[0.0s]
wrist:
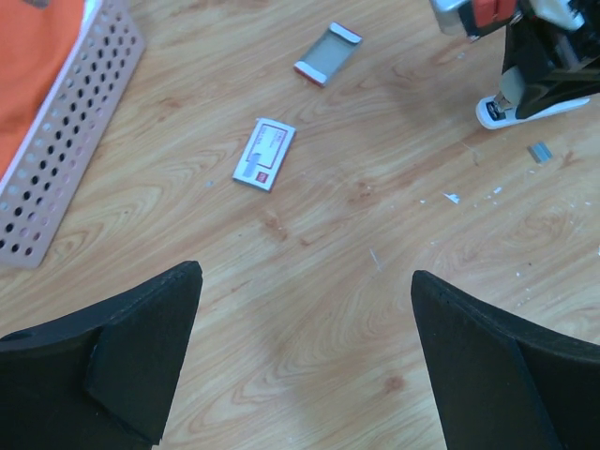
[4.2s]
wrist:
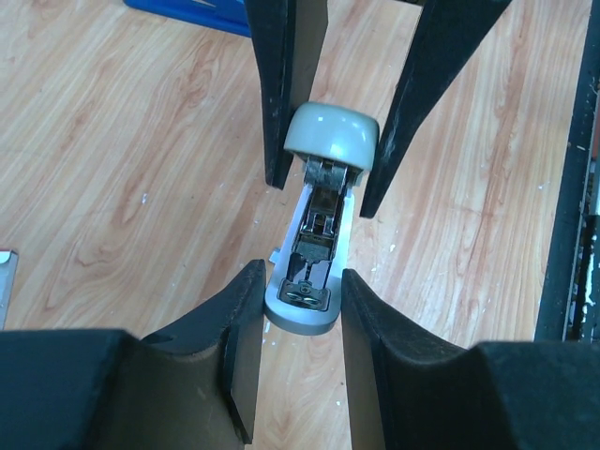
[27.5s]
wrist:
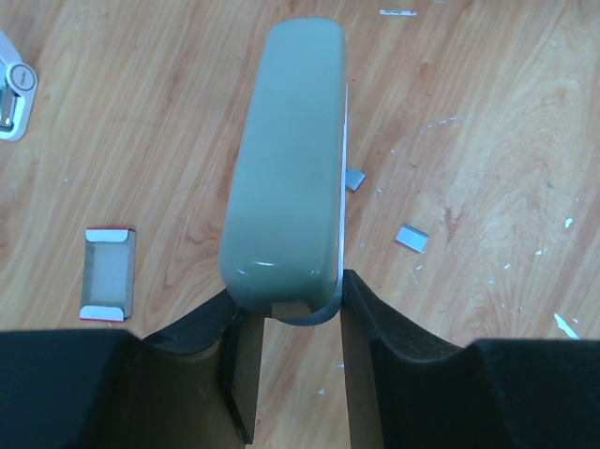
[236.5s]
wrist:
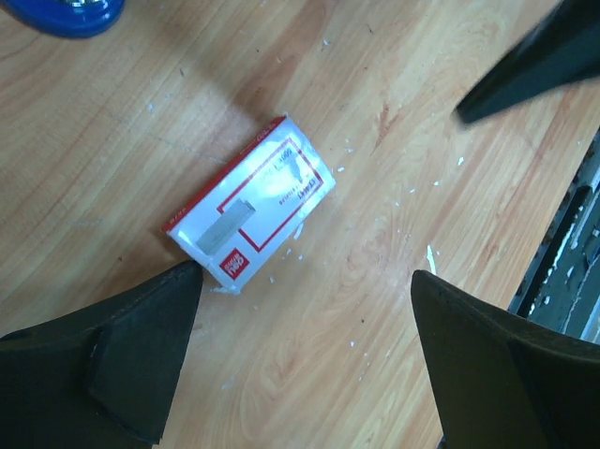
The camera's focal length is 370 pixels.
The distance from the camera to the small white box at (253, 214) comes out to 14.9 centimeters.
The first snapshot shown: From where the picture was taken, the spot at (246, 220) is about 34.8 centimeters away.
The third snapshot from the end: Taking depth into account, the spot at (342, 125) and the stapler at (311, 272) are 5.9 centimeters apart.
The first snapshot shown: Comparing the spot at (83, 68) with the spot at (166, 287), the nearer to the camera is the spot at (166, 287).
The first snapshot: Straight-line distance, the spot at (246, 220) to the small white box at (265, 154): 6.6 centimeters.
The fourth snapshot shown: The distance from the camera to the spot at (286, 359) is 18.7 centimeters.
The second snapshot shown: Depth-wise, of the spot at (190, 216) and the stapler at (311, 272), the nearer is the stapler at (311, 272).
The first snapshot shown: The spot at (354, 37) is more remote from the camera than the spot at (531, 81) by 17.6 centimeters.
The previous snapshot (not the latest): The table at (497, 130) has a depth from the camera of 24.5 centimeters.
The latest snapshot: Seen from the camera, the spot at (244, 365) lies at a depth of 17.4 centimeters.
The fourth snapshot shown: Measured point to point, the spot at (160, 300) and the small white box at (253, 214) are 5.3 centimeters apart.
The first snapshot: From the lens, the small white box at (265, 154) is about 35.0 centimeters away.
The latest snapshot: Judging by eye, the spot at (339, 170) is 18.4 centimeters from the camera.
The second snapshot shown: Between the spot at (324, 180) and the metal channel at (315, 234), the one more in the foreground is the spot at (324, 180).
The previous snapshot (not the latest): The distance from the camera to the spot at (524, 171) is 23.8 centimeters.
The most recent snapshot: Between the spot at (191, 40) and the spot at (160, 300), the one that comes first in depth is the spot at (160, 300).
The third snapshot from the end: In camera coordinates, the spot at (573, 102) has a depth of 38.9 centimeters.
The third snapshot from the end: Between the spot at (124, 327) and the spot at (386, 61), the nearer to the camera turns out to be the spot at (124, 327).
